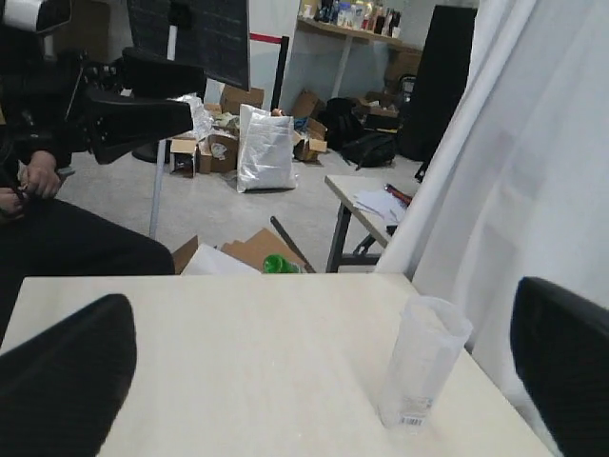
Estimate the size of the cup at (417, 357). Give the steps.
Physical span ~ 18.6 cm
Edge pixels: (383, 424), (447, 301)
Span in pixels = sqrt((447 - 383)**2 + (424 - 301)**2) = 139 px
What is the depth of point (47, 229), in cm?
110.8
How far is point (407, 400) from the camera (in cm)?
60.4
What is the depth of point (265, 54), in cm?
443.5
